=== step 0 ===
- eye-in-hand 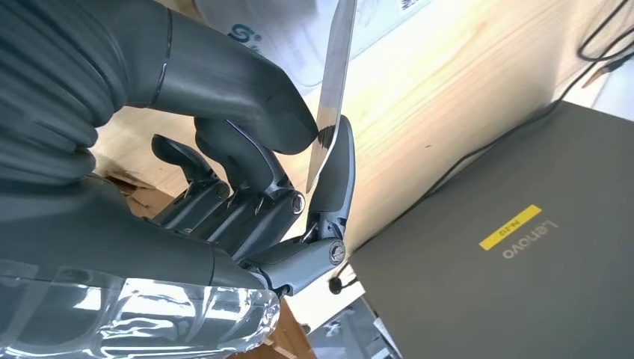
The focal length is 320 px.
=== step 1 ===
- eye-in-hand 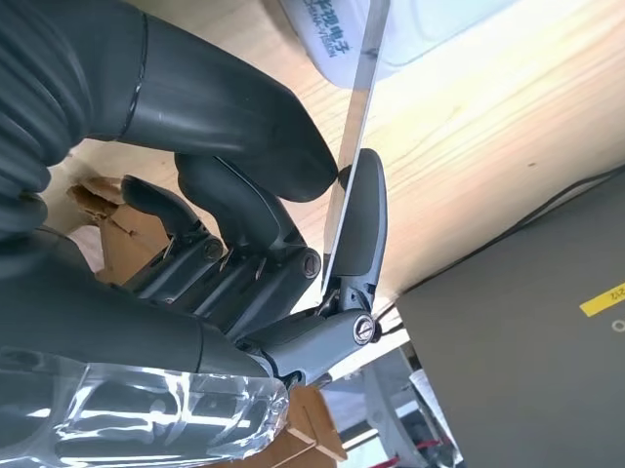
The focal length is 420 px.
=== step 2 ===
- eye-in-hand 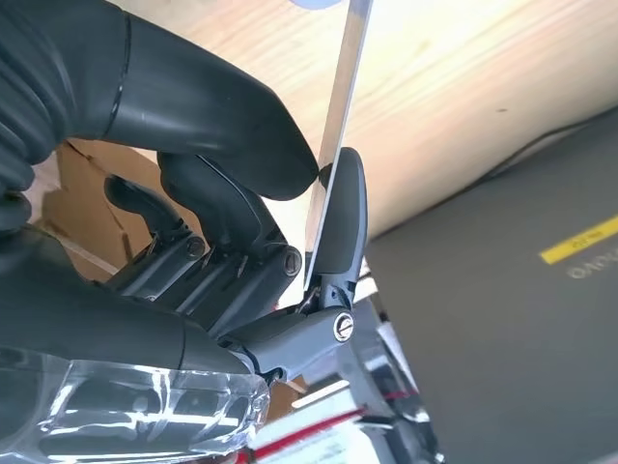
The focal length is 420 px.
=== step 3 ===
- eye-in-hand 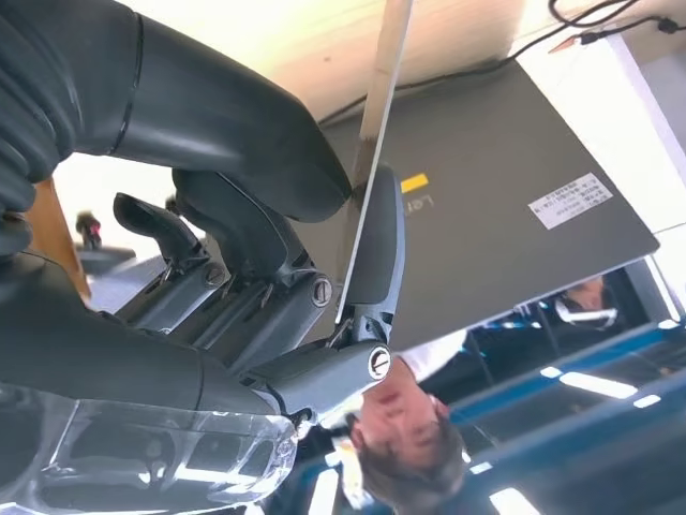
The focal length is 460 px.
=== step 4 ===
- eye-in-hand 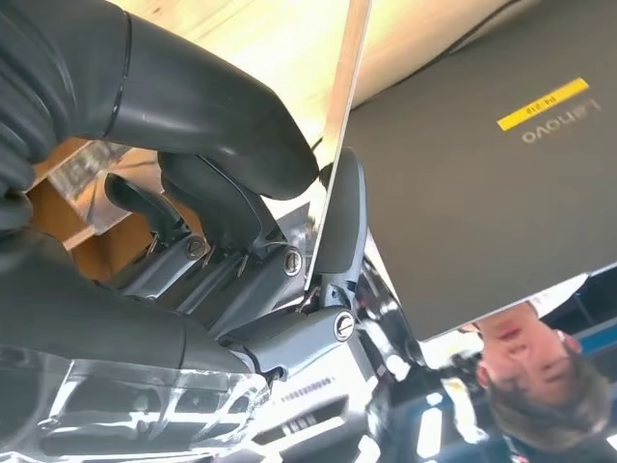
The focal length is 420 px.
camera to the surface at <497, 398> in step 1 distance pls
Approx. 12.7 inches
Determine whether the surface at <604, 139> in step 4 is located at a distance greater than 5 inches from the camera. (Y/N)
Y
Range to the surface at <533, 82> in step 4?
Approx. 13.5 inches
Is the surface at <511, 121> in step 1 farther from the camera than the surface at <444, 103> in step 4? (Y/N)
N
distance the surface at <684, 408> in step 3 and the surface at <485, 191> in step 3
Approx. 167.4 inches
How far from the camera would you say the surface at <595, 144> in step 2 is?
Approx. 14.4 inches
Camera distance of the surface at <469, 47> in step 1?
Approx. 8.3 inches
